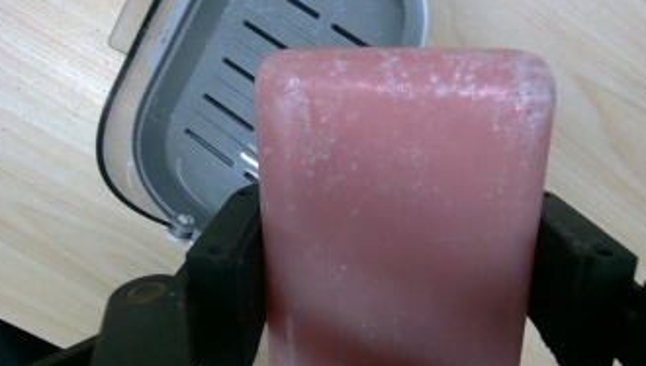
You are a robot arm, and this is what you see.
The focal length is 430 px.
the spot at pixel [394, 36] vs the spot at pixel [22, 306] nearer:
spot at pixel [394, 36]
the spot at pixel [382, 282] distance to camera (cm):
7.6
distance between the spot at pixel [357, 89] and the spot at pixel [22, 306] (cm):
25.5
